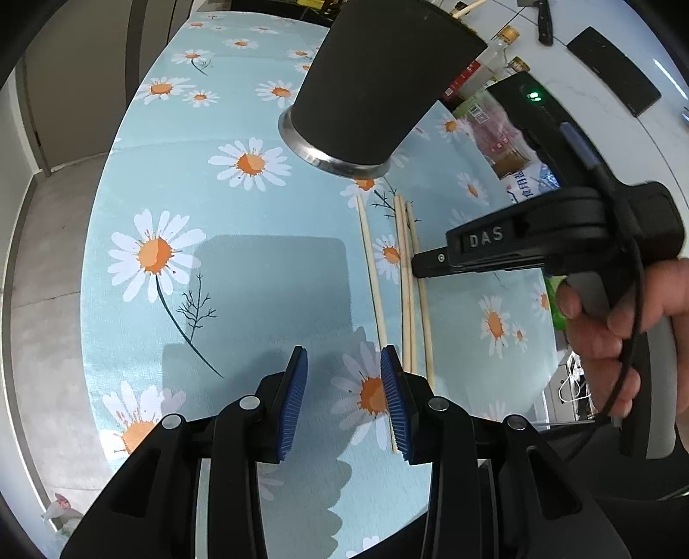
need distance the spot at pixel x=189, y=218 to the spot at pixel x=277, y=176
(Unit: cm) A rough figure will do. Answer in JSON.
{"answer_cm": 7}

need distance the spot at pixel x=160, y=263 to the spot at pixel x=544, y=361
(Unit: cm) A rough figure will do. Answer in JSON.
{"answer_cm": 40}

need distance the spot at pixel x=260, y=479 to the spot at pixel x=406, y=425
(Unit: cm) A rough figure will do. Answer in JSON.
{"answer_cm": 9}

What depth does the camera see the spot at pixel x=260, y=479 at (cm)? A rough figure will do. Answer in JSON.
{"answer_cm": 11}

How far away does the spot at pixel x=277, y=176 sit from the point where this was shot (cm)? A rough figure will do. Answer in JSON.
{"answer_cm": 18}

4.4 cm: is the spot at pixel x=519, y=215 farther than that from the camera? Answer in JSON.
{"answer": true}

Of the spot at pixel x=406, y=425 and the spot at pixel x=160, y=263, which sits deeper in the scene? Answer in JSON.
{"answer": "spot at pixel x=160, y=263"}

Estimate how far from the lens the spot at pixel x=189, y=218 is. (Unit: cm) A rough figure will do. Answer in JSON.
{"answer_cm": 14}

